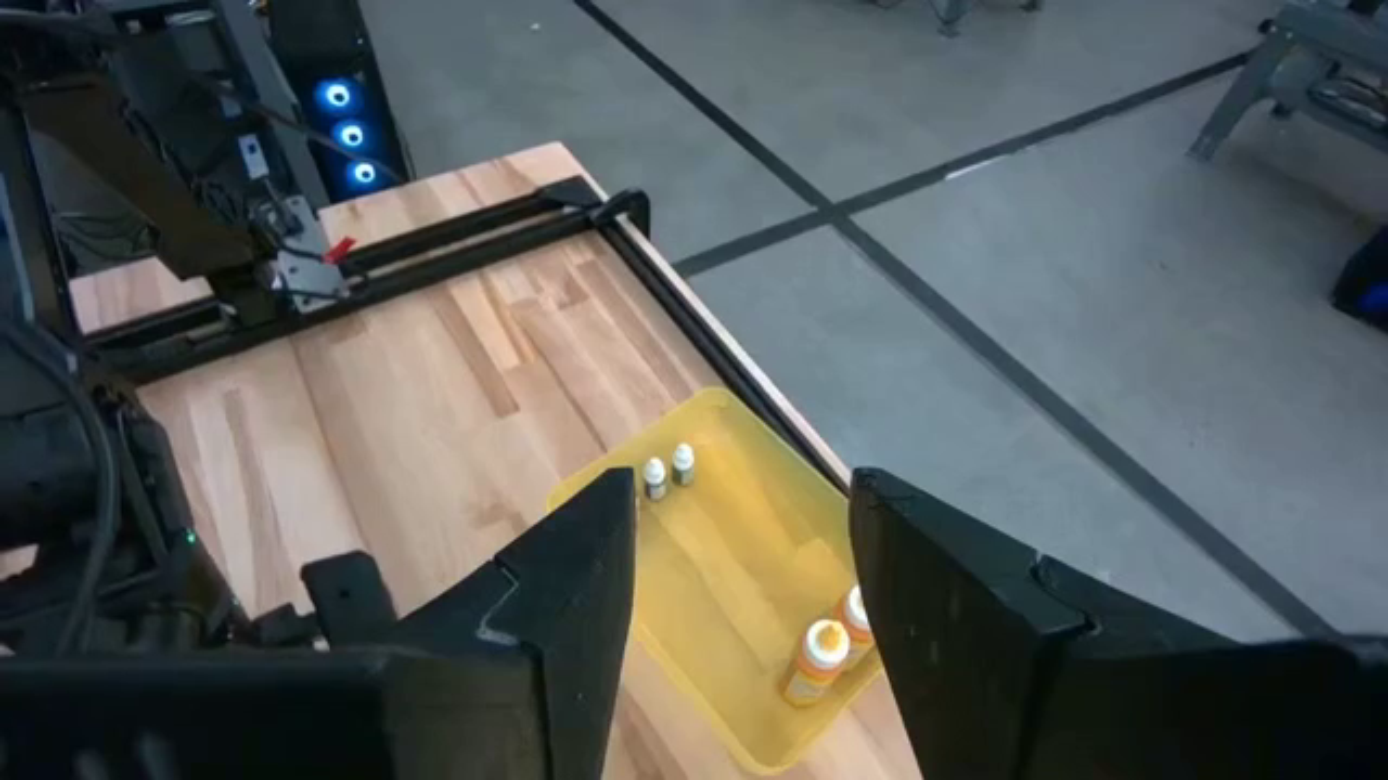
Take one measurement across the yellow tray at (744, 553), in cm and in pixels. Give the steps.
True size ≈ 19.9 cm
Opposite edges: (647, 647), (836, 491)
Size in the image = √((836 - 647)² + (647 - 491)²) = 245 px
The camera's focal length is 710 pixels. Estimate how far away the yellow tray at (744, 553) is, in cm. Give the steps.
Distance from the camera = focal length × true size / size in the image = 710 × 19.9 / 245 = 57.7 cm
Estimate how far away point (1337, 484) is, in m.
1.73
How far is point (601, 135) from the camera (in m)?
2.52
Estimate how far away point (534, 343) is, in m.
0.72
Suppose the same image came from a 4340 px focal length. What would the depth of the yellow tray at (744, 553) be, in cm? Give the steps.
Distance from the camera = focal length × true size / size in the image = 4340 × 19.9 / 245 = 352.5 cm
